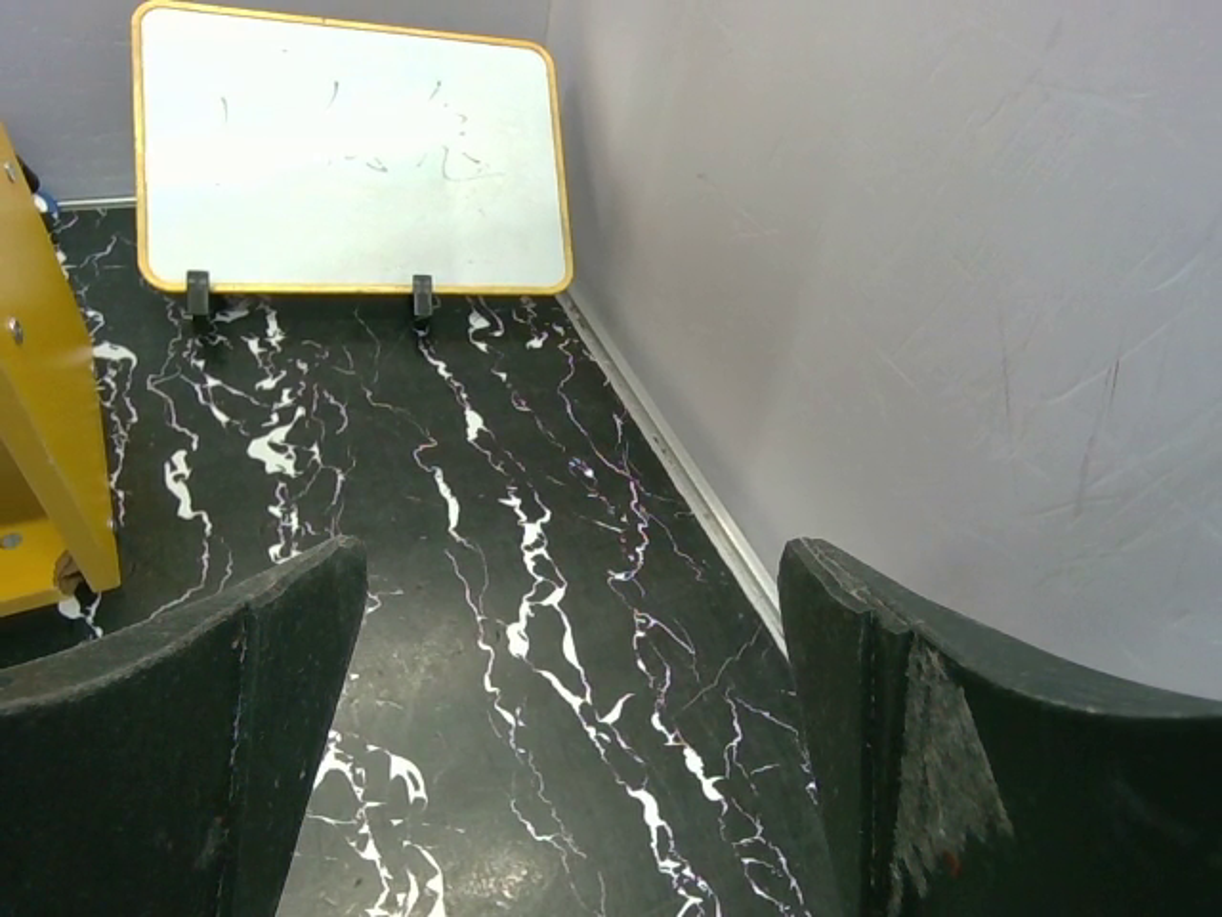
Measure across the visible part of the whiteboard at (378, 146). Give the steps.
Physical size ≈ 29.6 cm
Opposite edges: (135, 145), (559, 148)
Size in the image = √((559 - 135)² + (148 - 145)²) = 424 px
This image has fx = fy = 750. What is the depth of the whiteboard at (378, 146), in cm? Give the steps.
Distance from the camera = focal length × physical size / size in the image = 750 × 29.6 / 424 = 52.4 cm
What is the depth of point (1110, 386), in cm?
27.4
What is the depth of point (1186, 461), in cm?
25.7
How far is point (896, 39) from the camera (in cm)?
32.3
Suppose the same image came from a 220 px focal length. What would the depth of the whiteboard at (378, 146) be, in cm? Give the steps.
Distance from the camera = focal length × physical size / size in the image = 220 × 29.6 / 424 = 15.4 cm
